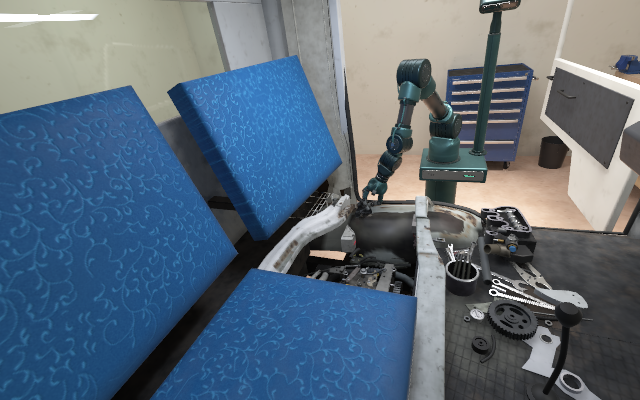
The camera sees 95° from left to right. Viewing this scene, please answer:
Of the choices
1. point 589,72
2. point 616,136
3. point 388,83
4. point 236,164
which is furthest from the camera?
point 388,83

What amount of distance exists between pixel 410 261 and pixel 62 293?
44.03 inches

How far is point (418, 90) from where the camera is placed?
114.8 cm

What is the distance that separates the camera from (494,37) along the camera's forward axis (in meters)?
1.308

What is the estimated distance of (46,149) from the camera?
0.510 meters

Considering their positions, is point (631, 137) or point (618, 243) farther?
point (618, 243)

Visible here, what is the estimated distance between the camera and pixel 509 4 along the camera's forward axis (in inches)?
46.94

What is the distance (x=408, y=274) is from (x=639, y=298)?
723mm

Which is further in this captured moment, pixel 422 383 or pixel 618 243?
pixel 618 243

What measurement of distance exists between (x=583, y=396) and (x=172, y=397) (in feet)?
3.046

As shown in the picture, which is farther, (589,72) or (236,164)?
(589,72)

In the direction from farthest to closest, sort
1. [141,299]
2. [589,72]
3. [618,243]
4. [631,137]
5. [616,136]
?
[589,72], [616,136], [618,243], [631,137], [141,299]

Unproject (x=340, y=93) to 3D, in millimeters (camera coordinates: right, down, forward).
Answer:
(89, -460, 1265)

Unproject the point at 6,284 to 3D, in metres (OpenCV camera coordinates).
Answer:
(-0.471, 0.127, 0.440)

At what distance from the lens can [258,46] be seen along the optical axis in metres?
1.234

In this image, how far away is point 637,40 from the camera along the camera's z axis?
2523 mm

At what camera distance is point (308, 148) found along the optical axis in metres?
1.151

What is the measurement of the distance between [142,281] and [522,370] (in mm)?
962

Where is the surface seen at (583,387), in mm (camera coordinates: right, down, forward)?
(639, 454, 709)

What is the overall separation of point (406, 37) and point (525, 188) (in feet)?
6.332

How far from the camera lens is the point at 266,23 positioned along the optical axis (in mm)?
1267

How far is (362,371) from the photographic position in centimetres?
54.2

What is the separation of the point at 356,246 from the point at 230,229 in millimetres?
547
